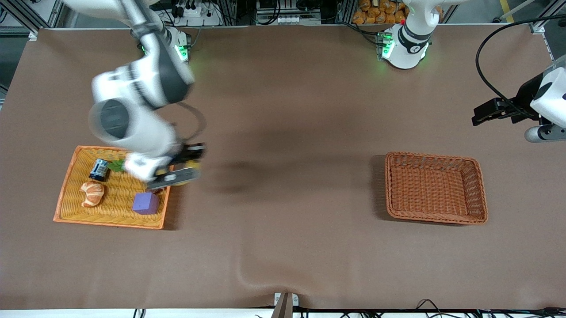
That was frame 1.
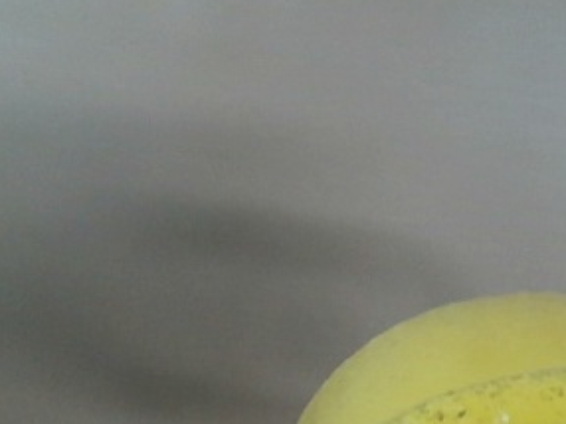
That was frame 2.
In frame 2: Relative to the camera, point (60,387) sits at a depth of 426mm.
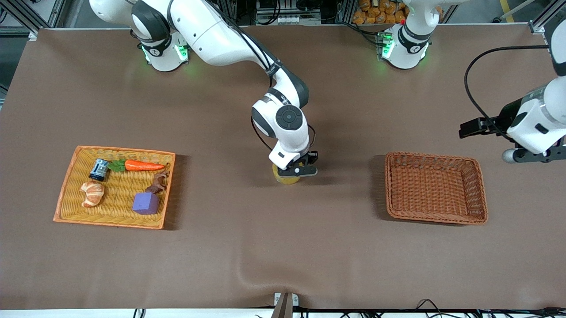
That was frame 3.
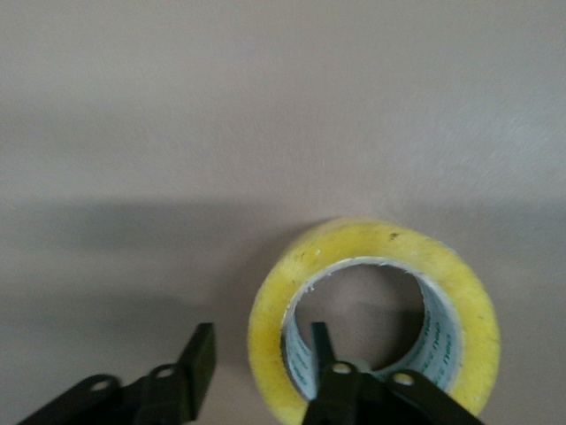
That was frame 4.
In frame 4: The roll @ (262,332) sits 154mm from the camera.
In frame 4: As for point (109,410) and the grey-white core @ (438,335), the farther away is the grey-white core @ (438,335).
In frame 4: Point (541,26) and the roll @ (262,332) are 208mm apart.
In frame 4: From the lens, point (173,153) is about 201mm away.
